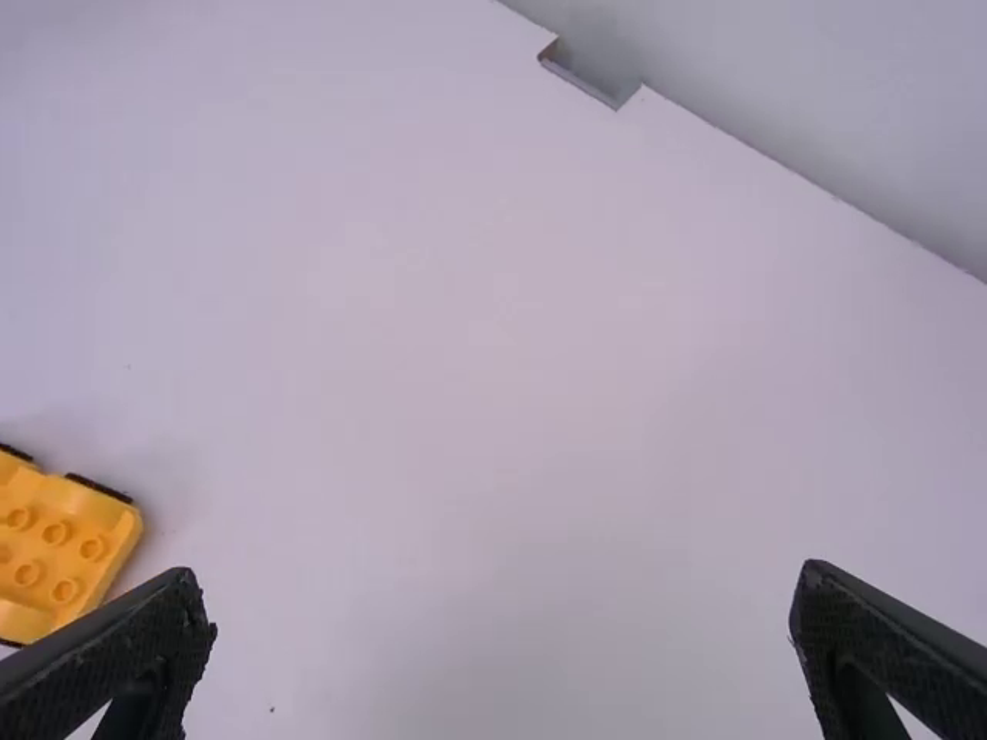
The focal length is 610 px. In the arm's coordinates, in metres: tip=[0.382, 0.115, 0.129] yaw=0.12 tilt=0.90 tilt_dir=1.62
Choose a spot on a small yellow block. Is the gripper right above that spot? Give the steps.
Small yellow block: at (70, 535)
Where the gripper would land: (467, 640)
Gap right in the image ≈ -0.152 m
Gap up in the image ≈ 0.035 m
Image right, in the arm's axes = (cos(yaw), sin(yaw)) = (cos(0.12), sin(0.12)) = (0.993, 0.120)
Image up, in the arm's axes = (-sin(yaw), cos(yaw)) = (-0.120, 0.993)
Move = gap right × image right + gap up × image up = -0.152 × (0.993, 0.120) + 0.035 × (-0.120, 0.993) = (-0.155, 0.017) m
Target = tip + move = (0.382, 0.115) + (-0.155, 0.017) = (0.227, 0.132) m
Length of the move = √((-0.155)² + 0.017²) = 0.156 m
Lined up (within 0.02 m)? 0.156 ≥ 0.02, so no
